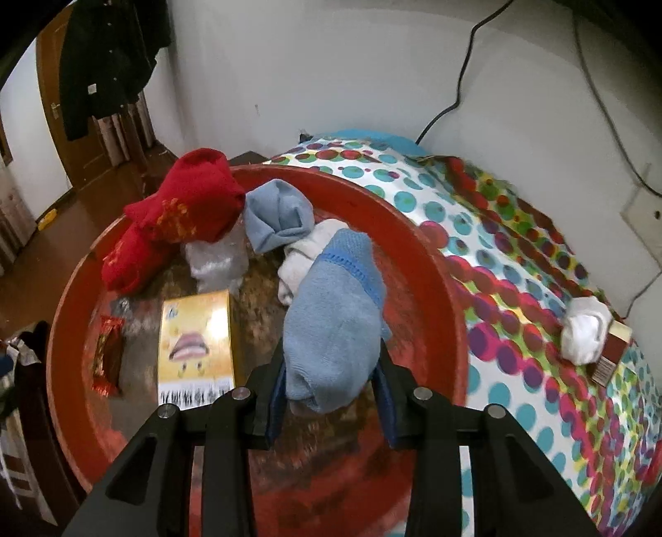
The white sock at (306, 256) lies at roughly 173 millimeters from the camera.
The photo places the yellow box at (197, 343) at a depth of 131 millimeters.
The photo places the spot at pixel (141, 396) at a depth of 131 millimeters.
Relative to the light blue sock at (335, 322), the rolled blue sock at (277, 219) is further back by 88 millimeters.
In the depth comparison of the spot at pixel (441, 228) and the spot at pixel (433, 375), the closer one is the spot at pixel (433, 375).
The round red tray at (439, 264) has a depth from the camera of 166 millimeters.
